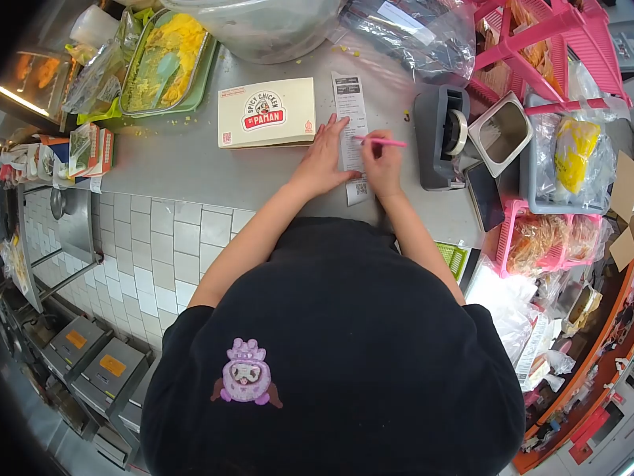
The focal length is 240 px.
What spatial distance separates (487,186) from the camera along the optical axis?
1.493 ft

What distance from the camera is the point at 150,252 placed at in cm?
128.7

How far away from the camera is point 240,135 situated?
0.37m

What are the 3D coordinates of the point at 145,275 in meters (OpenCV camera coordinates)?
(-1.156, 0.243, 1.324)

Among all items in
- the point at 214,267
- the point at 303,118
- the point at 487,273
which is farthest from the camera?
the point at 487,273

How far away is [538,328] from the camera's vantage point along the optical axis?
0.43m

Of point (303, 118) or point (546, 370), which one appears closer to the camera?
point (303, 118)

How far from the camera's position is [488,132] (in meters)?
0.41

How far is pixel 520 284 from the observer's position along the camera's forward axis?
1.630 feet

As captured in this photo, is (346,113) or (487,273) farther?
(487,273)

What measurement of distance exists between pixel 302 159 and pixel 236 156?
0.14 m

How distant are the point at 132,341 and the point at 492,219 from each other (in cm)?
233.9

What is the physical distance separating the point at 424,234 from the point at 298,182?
23.1 centimetres

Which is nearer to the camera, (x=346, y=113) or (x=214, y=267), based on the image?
(x=214, y=267)

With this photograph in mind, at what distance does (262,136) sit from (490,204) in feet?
1.71

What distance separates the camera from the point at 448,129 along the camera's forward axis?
0.35m

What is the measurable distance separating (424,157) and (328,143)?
191mm

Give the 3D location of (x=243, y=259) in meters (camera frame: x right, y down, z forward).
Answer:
(-0.102, 0.030, 0.327)

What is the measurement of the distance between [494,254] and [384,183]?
379 mm

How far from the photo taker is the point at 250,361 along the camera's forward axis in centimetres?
15.8

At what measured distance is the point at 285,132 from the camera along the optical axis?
0.37 meters

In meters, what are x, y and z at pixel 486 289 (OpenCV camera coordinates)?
(0.414, 0.129, 0.485)

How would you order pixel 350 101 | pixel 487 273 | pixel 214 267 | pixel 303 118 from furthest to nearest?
pixel 487 273
pixel 350 101
pixel 303 118
pixel 214 267
